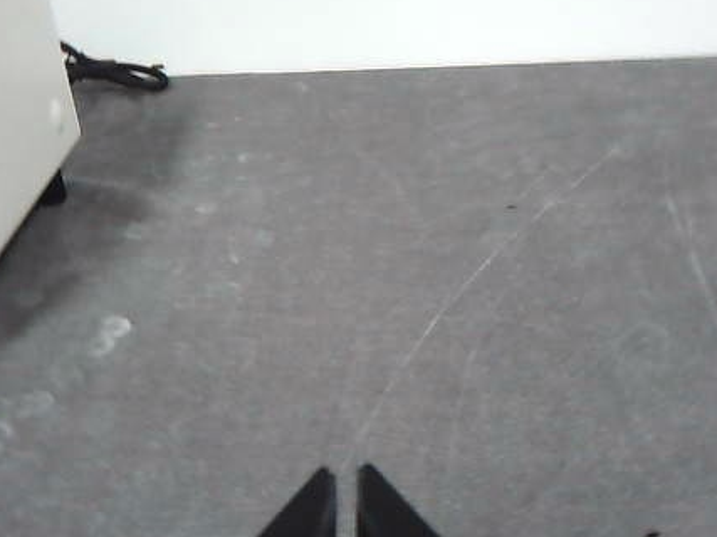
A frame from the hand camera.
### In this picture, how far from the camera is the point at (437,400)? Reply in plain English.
I'd say 31.1 cm.

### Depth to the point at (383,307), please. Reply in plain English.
Roughly 37.1 cm.

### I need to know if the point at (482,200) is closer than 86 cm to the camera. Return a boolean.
True

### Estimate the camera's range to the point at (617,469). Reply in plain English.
Estimated at 27.7 cm.

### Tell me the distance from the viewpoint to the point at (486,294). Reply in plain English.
Looks like 37.9 cm.

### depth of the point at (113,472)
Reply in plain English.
Depth: 28.0 cm.

